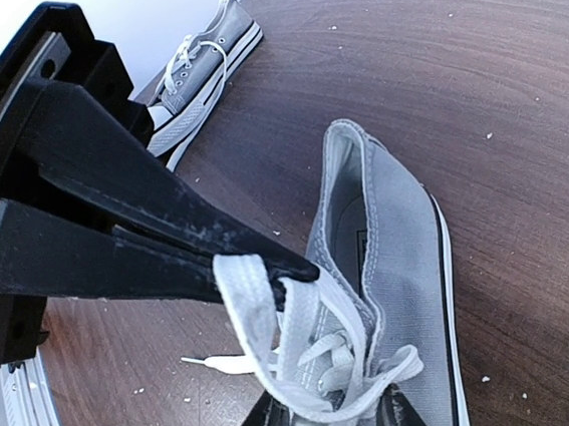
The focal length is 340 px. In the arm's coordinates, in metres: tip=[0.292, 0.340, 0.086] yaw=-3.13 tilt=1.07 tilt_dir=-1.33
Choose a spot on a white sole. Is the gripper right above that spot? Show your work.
White sole: at (175, 131)
Where the gripper would land: (331, 399)
Error right in the image ~ -0.194 m
Error up in the image ~ 0.260 m
Image right, in the arm's axes = (cos(yaw), sin(yaw)) = (cos(-3.13), sin(-3.13)) = (-1.000, -0.012)
Image up, in the arm's axes = (-sin(yaw), cos(yaw)) = (0.012, -1.000)
Move = error right * image right + error up * image up = -0.194 * (-1.000, -0.012) + 0.260 * (0.012, -1.000) = (0.197, -0.258) m
New position = tip + move = (0.292, 0.340) + (0.197, -0.258) = (0.489, 0.082) m
Length of the move = sqrt(0.197**2 + (-0.258)**2) = 0.325 m
Lined up (within 0.02 m)? 0.325 >= 0.02, so no
